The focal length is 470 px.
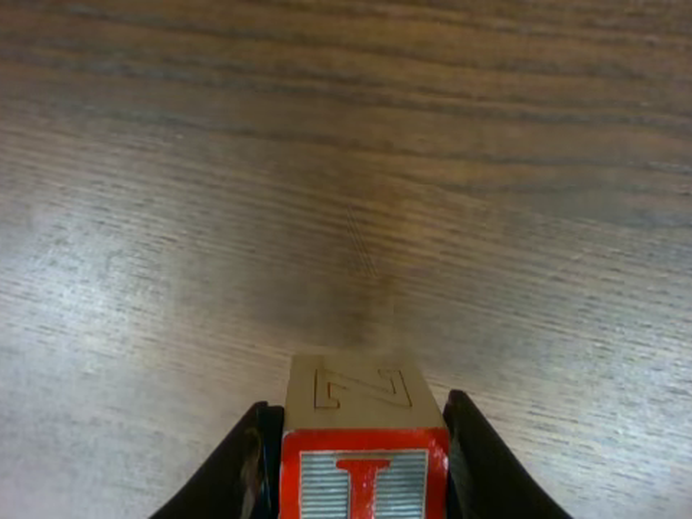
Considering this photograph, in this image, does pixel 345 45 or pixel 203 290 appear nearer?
pixel 345 45

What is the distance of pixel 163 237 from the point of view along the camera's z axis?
0.414 feet

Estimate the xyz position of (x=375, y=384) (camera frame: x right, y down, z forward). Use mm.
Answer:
(6, 25, 94)

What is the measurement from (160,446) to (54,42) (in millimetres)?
126

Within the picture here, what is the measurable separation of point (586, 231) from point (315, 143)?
0.216ft

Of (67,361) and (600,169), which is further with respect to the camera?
(67,361)

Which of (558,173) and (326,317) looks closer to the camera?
(558,173)

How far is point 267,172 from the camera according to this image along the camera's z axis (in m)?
0.114

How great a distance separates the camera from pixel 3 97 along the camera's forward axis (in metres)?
0.117

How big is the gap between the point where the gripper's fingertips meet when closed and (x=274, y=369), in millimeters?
48

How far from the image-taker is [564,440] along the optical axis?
0.132 meters

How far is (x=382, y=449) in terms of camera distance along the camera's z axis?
0.257 ft

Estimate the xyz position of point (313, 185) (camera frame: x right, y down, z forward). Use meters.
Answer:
(-0.008, -0.018, 0.113)

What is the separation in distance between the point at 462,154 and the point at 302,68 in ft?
0.132

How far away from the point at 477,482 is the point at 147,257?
102 millimetres

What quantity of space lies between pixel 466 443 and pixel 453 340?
52 millimetres

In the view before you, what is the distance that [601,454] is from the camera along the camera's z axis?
13.2 cm

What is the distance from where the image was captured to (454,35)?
3.75 inches

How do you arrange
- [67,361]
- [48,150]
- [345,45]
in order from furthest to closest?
[67,361] > [48,150] > [345,45]

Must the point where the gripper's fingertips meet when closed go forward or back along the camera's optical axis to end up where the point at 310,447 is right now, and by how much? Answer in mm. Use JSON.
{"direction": "back", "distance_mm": 17}

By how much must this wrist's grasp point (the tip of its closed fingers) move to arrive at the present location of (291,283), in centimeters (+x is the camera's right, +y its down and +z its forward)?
(-1.4, -2.8, 3.0)

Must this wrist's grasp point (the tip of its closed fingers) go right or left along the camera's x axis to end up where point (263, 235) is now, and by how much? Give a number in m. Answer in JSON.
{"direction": "left", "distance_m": 0.021}

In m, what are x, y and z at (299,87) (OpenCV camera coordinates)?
(-0.010, -0.038, 0.105)

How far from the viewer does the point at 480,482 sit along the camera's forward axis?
0.218 feet

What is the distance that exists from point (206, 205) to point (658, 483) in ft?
0.487

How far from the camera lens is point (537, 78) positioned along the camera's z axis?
3.78 inches

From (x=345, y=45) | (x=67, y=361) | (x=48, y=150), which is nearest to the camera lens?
(x=345, y=45)
